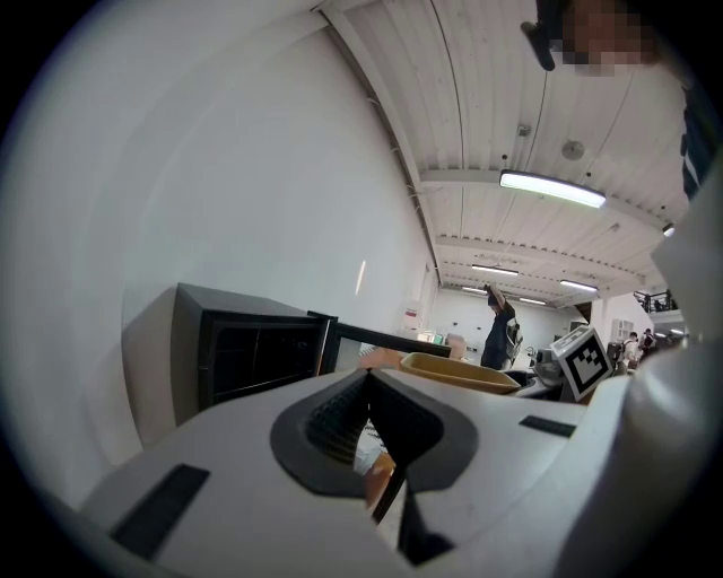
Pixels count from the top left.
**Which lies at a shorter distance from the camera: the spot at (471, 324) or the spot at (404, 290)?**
spot at (404, 290)

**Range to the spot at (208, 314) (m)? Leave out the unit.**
0.23

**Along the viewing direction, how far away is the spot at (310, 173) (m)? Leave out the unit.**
0.76

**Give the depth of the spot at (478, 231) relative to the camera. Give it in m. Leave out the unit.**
2.80

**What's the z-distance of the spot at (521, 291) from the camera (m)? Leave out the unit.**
3.85

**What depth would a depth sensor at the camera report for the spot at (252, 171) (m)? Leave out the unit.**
0.52

